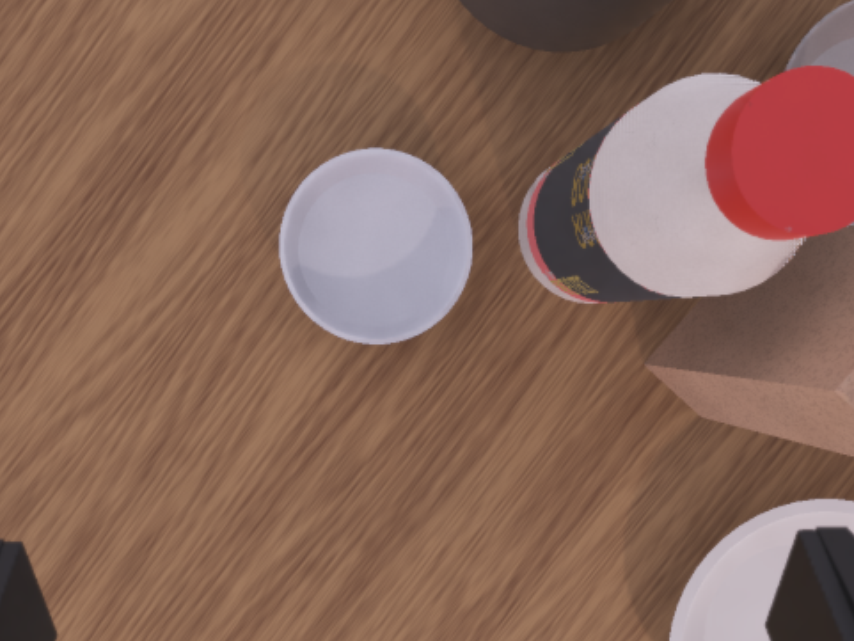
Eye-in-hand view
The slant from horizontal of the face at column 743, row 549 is 51 degrees.
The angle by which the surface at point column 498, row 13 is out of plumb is 2 degrees.
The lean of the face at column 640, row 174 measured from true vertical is 21 degrees.
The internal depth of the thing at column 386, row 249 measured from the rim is 1.4 cm.
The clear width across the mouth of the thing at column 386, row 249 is 5.7 cm.
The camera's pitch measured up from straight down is 5 degrees.
